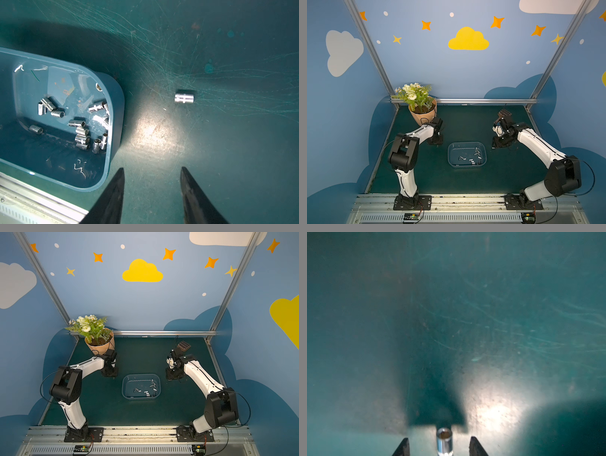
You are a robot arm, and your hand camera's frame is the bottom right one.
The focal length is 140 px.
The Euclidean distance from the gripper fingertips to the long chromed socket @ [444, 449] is 1.1 cm.
